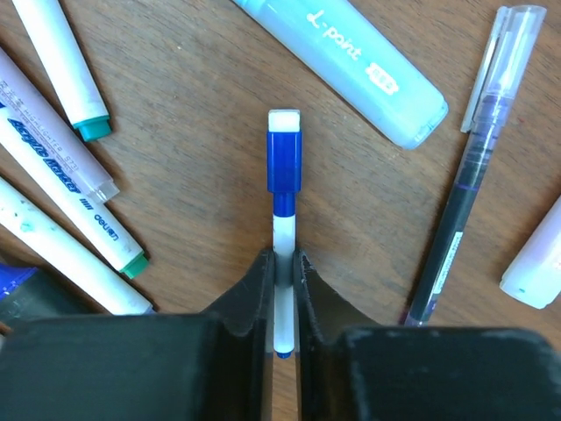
Tell me the distance from the viewpoint to the spot at pixel (444, 290).

161 millimeters

Report the point-to-point distance between the spot at pixel (166, 207) and the spot at pixel (543, 250).

160 millimeters

whats closer to the camera the spot at pixel (543, 250) or the spot at pixel (85, 66)

the spot at pixel (85, 66)

What's the camera depth reading for the spot at pixel (166, 207)?

143 millimeters

how far is it the spot at pixel (274, 89) to the spot at pixel (548, 167)

119 millimeters

